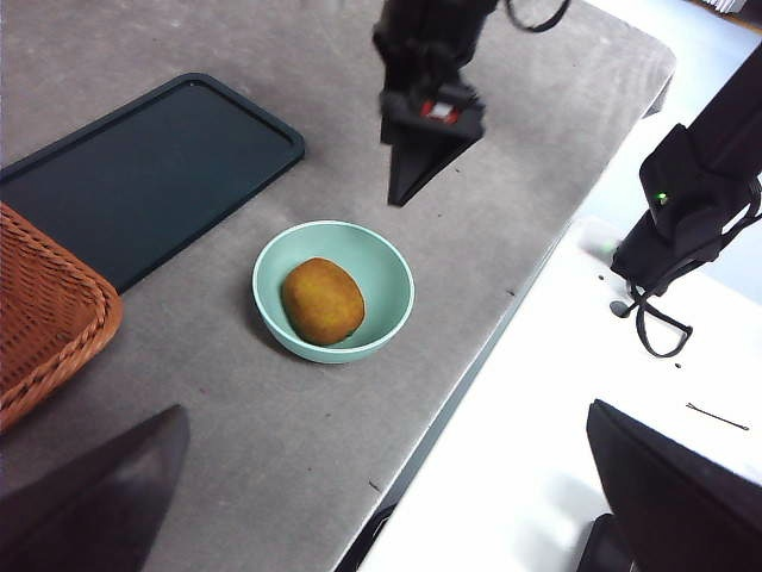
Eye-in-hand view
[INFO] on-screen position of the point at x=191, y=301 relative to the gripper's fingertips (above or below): above
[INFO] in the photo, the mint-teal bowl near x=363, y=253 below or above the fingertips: above
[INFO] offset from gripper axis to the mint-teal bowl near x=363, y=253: 0.9 in to the left, 2.4 in down
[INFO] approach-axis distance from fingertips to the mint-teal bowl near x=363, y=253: 13.0 in
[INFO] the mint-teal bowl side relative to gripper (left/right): left
